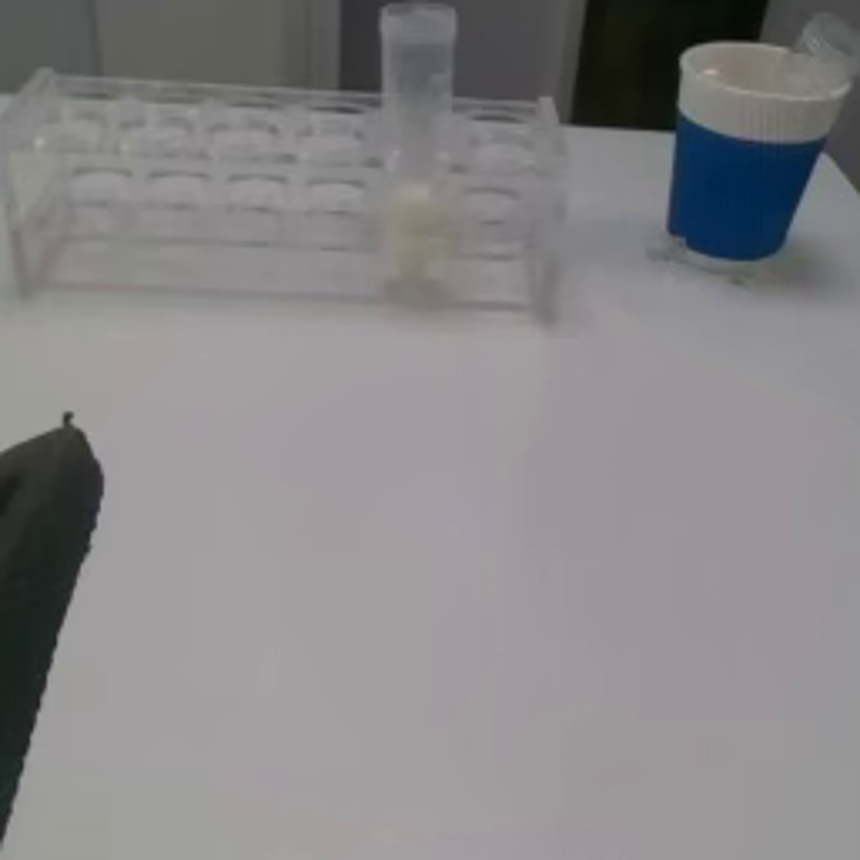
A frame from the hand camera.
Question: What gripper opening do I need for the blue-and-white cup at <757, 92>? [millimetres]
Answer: 62 millimetres

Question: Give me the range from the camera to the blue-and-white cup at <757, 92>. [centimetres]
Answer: 52.1 centimetres

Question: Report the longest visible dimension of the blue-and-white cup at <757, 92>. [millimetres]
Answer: 102 millimetres

